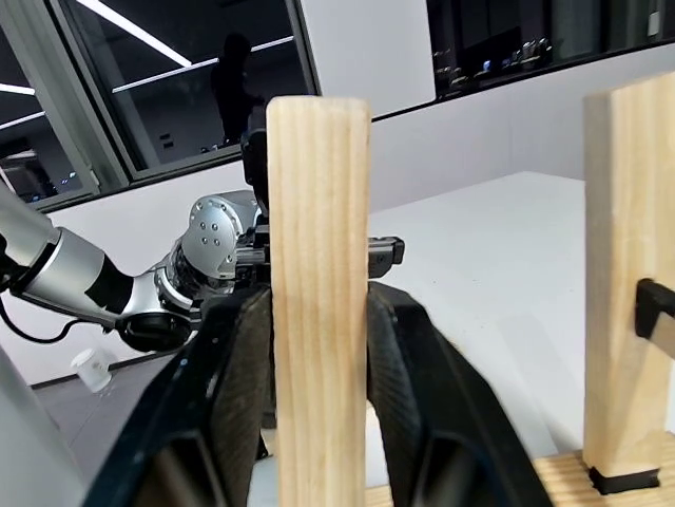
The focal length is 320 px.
Q: Which one is farther, camera-wise: the spot at pixel (613, 285) or the spot at pixel (507, 278)?
A: the spot at pixel (507, 278)
Q: Need the farther of the spot at pixel (653, 249) and the spot at pixel (608, 410) from the camera.
A: the spot at pixel (608, 410)
Q: Report the depth value at the spot at pixel (662, 148). (in millimetres)
A: 134 mm
Q: How far from the camera would you say the spot at pixel (404, 312) is in millimetres?
A: 72 mm
Q: Distance of the spot at pixel (309, 199) from the lens in millimetres?
A: 89 mm
Q: Compute the norm of the vector from the spot at pixel (309, 199) to the spot at pixel (613, 285). (in millimetres)
A: 159 mm
Q: If you stretched a string from the spot at pixel (653, 249) straight to the spot at pixel (507, 278), how long would it be in millimetres?
A: 311 mm
